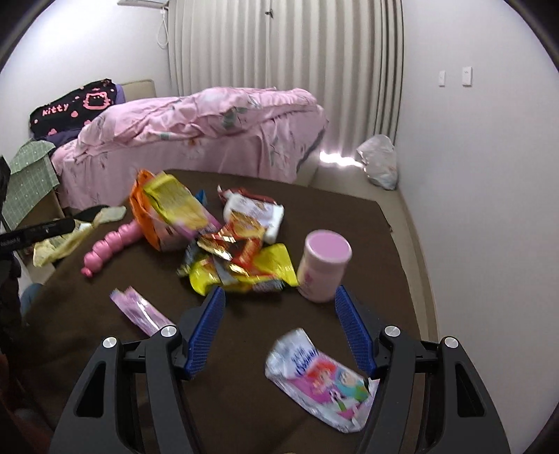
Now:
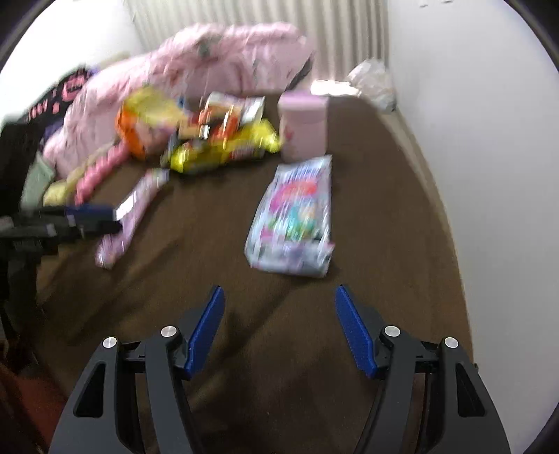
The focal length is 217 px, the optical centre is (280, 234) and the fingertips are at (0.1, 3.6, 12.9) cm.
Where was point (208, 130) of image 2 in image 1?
[230, 255]
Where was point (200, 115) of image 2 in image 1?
[221, 230]
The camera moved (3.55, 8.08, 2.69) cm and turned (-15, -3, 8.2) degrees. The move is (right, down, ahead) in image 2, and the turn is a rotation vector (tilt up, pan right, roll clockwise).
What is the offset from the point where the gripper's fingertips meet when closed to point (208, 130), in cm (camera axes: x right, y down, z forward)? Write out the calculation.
In image 1: (230, 255)
Lens distortion: too large to triangulate
Depth ≈ 21.4 cm
Right of the camera ≈ -8.1 cm
Down from the camera ≈ -11.8 cm
Offset = (right, down, depth) − fingertips = (-8.1, -11.8, 21.4) − (0.1, 3.6, 12.9) = (-8.2, -15.4, 8.5) cm
Is that point where the fingertips would close? no
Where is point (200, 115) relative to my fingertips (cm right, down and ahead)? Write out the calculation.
In image 1: (221, 230)
Lens distortion: too large to triangulate
Depth ≈ 22.2 cm
Right of the camera ≈ -9.7 cm
Down from the camera ≈ -14.5 cm
Offset = (right, down, depth) − fingertips = (-9.7, -14.5, 22.2) − (0.1, 3.6, 12.9) = (-9.8, -18.1, 9.3) cm
Is that point where the fingertips would close? no
